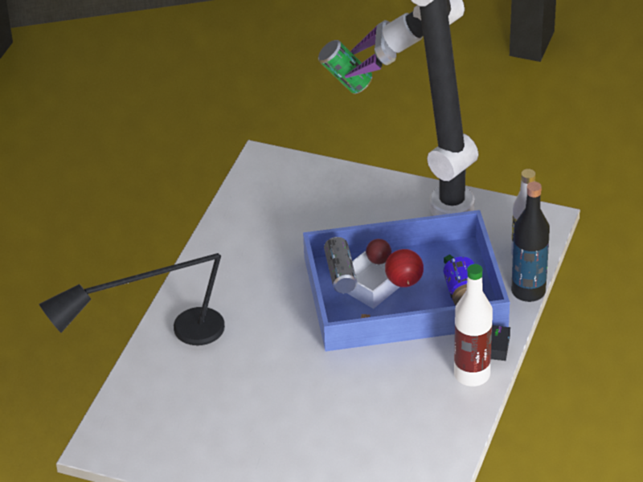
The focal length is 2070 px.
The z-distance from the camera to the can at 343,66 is 4.70 meters.
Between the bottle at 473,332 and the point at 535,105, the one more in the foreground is the bottle at 473,332.
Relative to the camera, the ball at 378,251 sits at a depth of 4.51 meters.
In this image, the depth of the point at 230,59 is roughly 6.71 meters.
